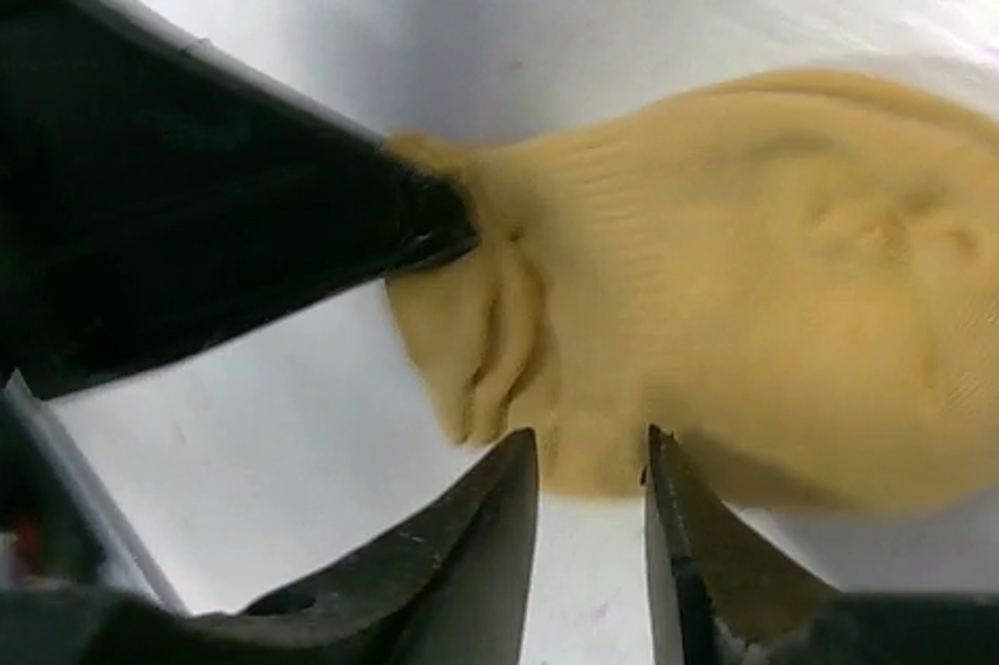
- distance, fingertips to the mustard-yellow sock at (817, 275): 50 mm
